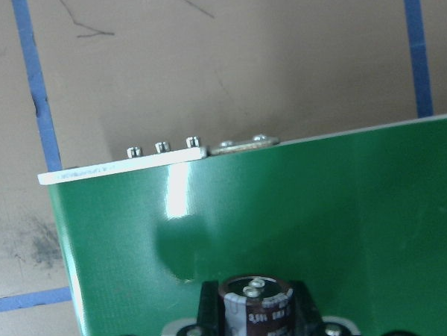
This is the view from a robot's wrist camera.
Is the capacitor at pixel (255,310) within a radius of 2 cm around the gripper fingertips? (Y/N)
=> N.
